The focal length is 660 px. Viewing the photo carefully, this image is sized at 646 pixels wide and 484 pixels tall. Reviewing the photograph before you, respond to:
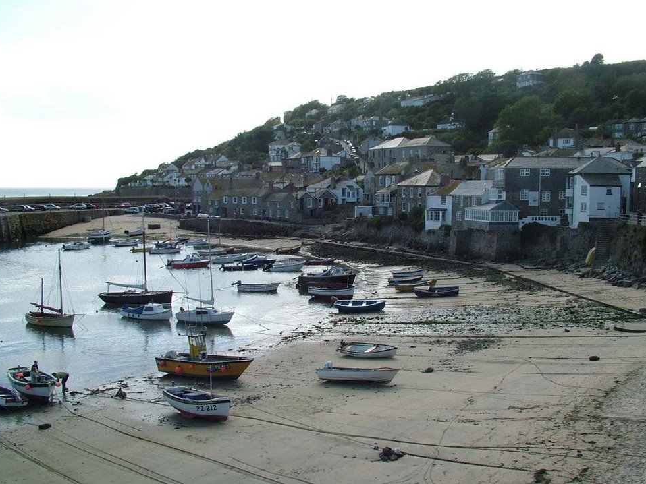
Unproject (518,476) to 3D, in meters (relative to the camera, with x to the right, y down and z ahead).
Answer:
(4.90, 5.89, 16.37)

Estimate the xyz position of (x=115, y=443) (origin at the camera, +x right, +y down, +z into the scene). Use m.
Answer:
(-6.64, 6.48, 21.01)

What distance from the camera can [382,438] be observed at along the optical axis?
19.6m

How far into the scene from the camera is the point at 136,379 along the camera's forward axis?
28.7 m

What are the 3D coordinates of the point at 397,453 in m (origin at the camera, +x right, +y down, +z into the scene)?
(2.07, 5.90, 18.26)

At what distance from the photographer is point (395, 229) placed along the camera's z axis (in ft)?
217

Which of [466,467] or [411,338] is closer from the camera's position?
[466,467]

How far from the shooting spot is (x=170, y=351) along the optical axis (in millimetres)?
28931

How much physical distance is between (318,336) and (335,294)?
35.0 ft

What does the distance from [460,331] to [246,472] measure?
687 inches

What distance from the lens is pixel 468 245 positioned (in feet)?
184

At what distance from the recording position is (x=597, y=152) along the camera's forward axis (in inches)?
2545

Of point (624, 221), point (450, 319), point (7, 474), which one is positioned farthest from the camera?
point (624, 221)

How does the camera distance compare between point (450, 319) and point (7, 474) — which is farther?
point (450, 319)

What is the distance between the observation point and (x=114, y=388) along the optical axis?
89.7 ft

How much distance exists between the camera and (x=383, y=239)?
67103 millimetres

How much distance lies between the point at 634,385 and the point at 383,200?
2065 inches

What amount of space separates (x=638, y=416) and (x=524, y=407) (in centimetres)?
332

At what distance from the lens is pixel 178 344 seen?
3525 cm

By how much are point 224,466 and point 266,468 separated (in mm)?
1333

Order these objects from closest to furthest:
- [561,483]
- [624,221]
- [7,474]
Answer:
[561,483] < [7,474] < [624,221]

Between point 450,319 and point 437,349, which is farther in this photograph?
point 450,319

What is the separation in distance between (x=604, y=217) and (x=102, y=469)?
4122cm
